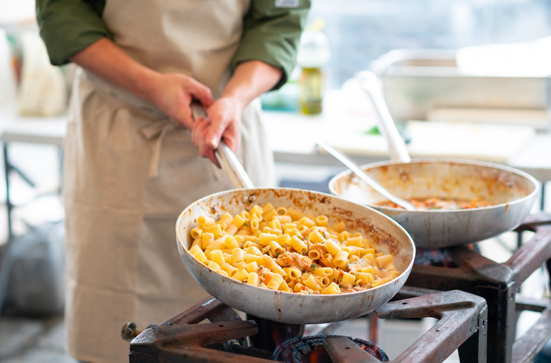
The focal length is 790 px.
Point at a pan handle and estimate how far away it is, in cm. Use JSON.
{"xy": [384, 116], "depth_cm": 138.2}
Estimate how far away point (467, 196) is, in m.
1.348
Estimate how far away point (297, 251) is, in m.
1.041
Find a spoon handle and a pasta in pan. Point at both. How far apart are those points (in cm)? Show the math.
Spoon handle: at (365, 176), depth ≈ 124.4 cm
Pasta in pan: at (289, 251), depth ≈ 104.0 cm
Gap across the image ≈ 15.9 cm
Depth gap = 124.4 - 104.0 = 20.4 cm
Total distance = √(gap across the image² + depth gap²) = √(15.9² + 20.4²) = 25.9 cm
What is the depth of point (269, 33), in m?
1.451
